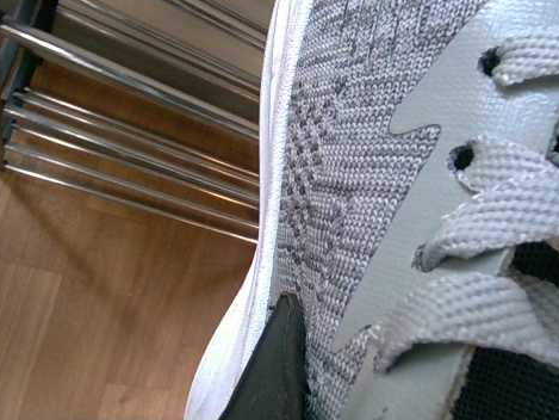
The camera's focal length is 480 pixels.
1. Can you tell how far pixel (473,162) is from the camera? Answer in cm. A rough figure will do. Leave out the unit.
7
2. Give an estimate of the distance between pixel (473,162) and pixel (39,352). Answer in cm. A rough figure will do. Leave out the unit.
71
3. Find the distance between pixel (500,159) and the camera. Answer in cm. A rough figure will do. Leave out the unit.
7
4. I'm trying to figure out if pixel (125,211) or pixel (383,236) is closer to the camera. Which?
pixel (383,236)
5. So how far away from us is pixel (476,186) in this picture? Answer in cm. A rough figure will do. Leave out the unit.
7
